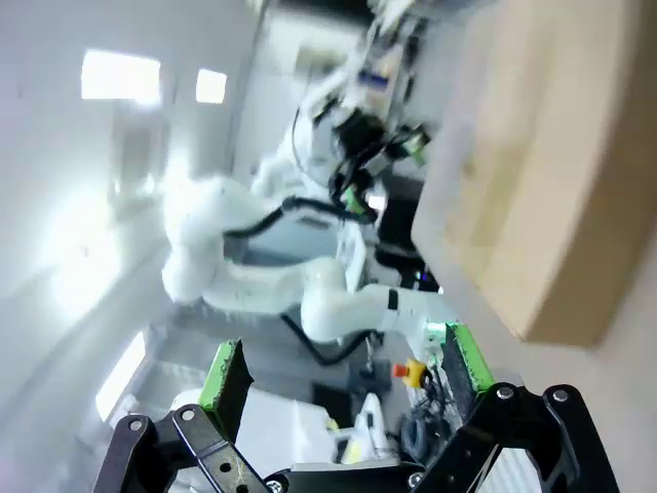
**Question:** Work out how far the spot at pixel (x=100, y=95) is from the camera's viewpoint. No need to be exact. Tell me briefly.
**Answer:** The camera is 1802 mm from the spot at pixel (x=100, y=95).

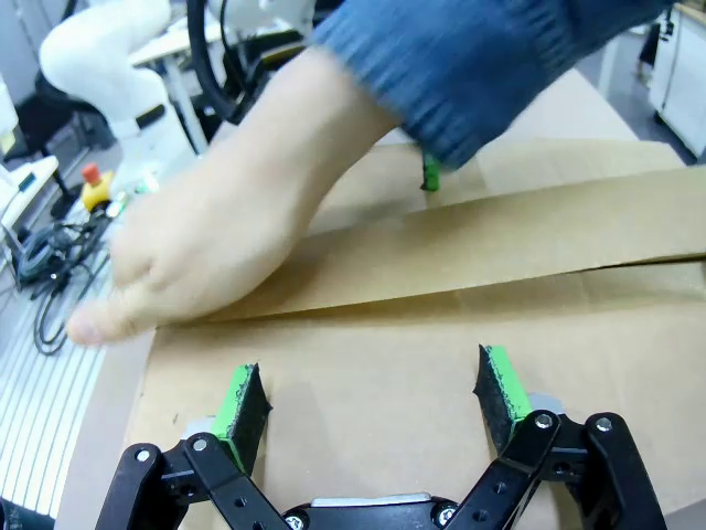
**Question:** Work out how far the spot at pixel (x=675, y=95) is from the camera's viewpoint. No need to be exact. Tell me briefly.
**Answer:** The camera is 1726 mm from the spot at pixel (x=675, y=95).

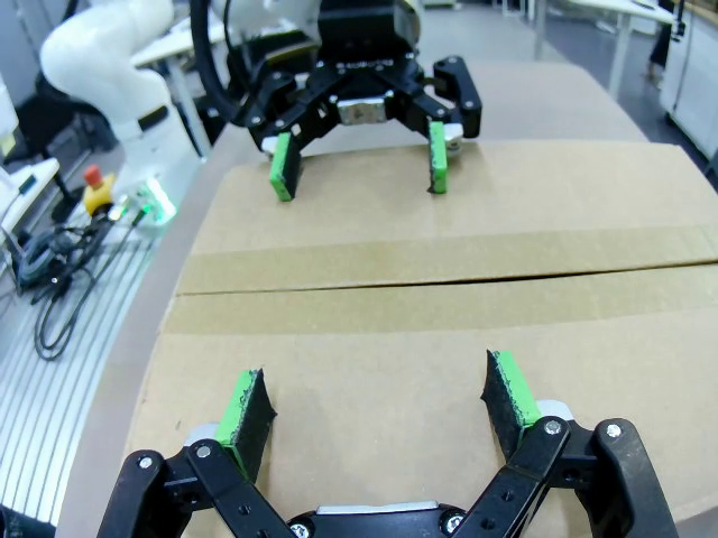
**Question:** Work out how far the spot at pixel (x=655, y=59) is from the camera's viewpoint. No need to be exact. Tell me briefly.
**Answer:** The camera is 2313 mm from the spot at pixel (x=655, y=59).

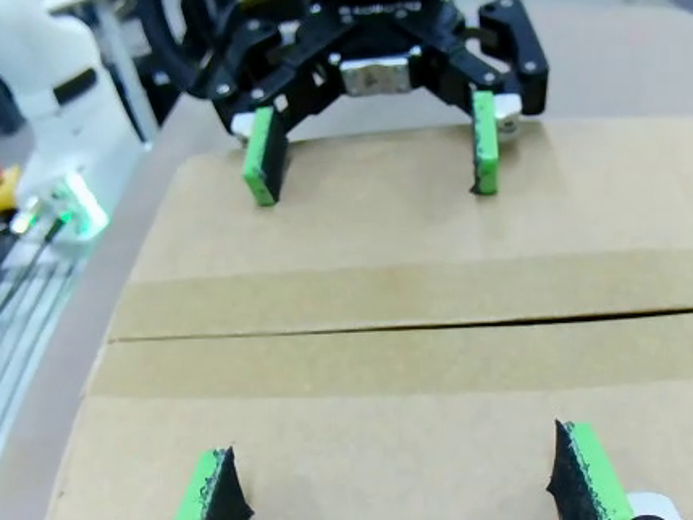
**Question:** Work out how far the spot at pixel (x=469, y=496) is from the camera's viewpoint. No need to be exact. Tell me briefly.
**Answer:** The camera is 140 mm from the spot at pixel (x=469, y=496).

